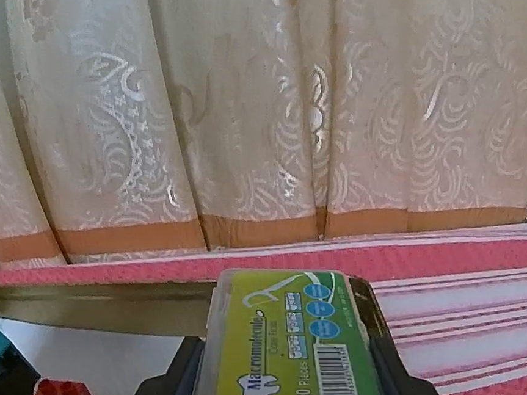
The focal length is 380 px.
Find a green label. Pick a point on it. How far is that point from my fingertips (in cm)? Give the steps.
Where the fingertips would meet: pixel (287, 351), depth: about 12.9 cm
Green label: pixel (295, 344), depth: about 10.8 cm
Forward = object depth - fingertip depth = 10.8 - 12.9 = -2.1 cm
Right of the fingertips: about 0.2 cm
Down from the fingertips: about -0.8 cm
Distance = sqrt(forward^2 + right^2 + down^2) = sqrt((-2.1)^2 + 0.2^2 + (-0.8)^2) = 2.3 cm
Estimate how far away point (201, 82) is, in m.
0.290
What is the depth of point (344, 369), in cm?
9.9
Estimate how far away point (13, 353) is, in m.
0.121
